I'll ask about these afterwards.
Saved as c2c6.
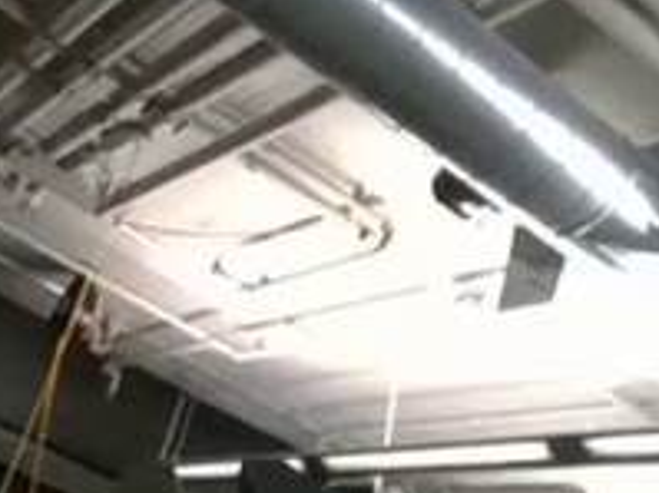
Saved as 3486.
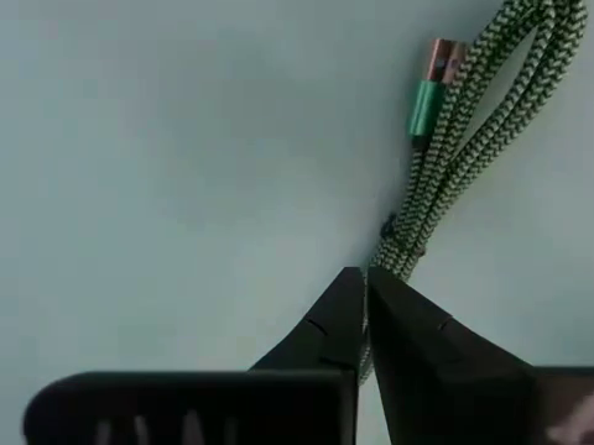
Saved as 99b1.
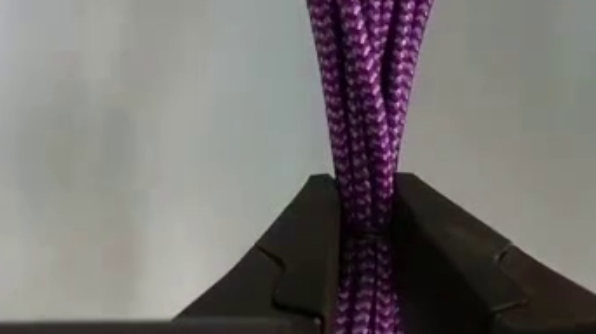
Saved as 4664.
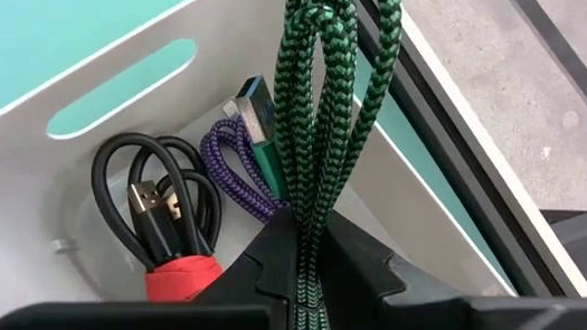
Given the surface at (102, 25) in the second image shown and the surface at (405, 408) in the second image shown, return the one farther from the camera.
the surface at (102, 25) in the second image shown
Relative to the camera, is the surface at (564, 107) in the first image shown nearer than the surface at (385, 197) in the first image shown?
yes
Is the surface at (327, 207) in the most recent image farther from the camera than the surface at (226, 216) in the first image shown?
no
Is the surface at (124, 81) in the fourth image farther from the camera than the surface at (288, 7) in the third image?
yes
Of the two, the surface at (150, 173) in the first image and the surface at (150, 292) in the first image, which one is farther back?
the surface at (150, 292) in the first image
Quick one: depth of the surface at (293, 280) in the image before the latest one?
0.07 metres
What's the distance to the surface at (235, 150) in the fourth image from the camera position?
0.18 metres
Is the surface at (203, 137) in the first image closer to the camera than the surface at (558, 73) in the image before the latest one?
no
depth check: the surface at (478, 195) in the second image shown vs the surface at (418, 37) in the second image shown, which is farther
the surface at (478, 195) in the second image shown
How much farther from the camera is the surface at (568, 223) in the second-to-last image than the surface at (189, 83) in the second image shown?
0.02 metres
